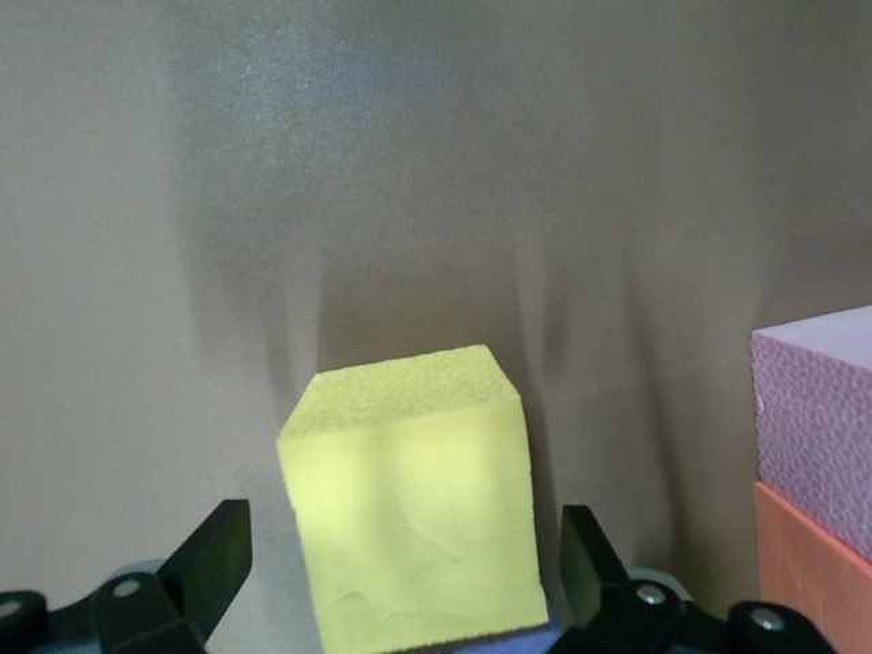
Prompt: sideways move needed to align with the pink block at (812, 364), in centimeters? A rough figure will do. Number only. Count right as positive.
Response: 12

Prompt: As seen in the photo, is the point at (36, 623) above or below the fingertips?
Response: Below.

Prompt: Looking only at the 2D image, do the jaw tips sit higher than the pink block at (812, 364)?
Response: No.

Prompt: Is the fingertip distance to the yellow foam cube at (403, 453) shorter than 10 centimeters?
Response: Yes.

